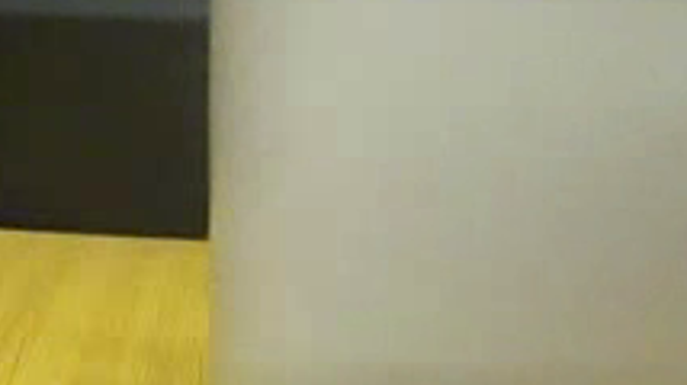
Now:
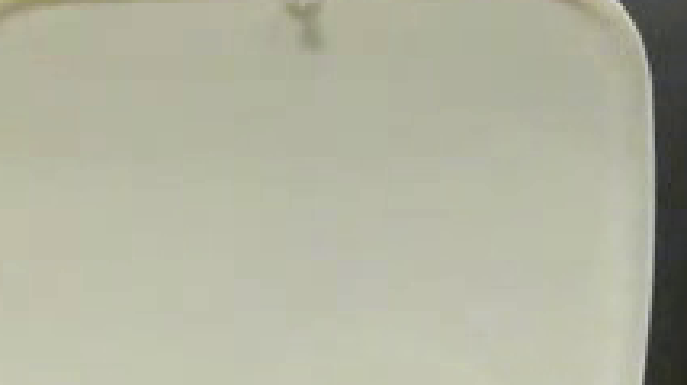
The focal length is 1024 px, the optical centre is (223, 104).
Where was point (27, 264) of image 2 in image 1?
out of view
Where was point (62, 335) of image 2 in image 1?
out of view
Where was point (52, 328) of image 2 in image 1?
out of view
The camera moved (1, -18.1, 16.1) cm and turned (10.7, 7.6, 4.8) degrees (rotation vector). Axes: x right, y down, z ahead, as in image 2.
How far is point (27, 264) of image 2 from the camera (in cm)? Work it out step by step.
Match in image 1: out of view, so can't triangulate
Depth by eye ≈ 22.6 cm
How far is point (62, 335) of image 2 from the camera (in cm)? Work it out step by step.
Match in image 1: out of view, so can't triangulate
Depth by eye ≈ 22.8 cm
